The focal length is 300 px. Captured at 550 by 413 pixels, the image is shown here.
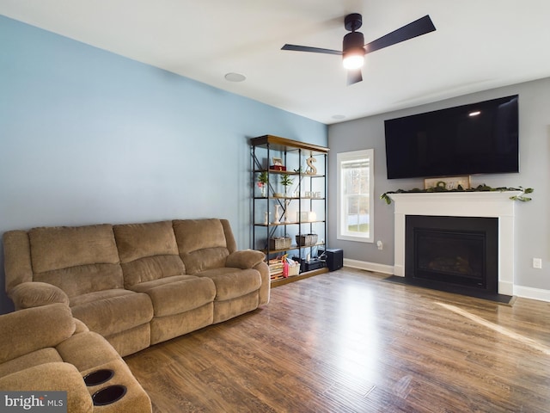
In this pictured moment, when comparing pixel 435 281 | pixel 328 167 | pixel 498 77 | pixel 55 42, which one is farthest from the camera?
pixel 328 167

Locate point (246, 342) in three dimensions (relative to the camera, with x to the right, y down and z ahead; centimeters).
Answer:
(-26, 122, 265)

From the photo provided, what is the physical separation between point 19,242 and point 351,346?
115 inches

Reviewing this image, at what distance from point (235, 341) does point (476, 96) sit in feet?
14.9

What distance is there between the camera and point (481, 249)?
13.6ft

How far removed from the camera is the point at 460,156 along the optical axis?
14.0 ft

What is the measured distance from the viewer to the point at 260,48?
3.04 metres

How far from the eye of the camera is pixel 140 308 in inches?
94.0

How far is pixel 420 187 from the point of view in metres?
4.80

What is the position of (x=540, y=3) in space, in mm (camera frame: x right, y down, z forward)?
(2082, -1584, 2311)

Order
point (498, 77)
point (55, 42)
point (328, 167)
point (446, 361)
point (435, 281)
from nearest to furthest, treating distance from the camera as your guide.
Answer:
point (446, 361)
point (55, 42)
point (498, 77)
point (435, 281)
point (328, 167)

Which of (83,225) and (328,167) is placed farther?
(328,167)

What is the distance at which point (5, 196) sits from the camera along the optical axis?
2.55m

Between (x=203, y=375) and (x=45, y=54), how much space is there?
3.15m

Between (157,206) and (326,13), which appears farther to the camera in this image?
(157,206)

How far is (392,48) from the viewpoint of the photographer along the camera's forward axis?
300 centimetres

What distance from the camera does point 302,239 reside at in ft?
16.3

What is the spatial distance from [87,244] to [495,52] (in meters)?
4.48

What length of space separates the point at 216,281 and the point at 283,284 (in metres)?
1.71

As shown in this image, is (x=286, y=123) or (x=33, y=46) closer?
(x=33, y=46)

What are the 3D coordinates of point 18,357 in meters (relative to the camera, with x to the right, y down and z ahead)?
(-1.34, 0.79, 1.54)

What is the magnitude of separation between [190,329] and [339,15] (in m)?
3.08

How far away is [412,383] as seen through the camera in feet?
6.74
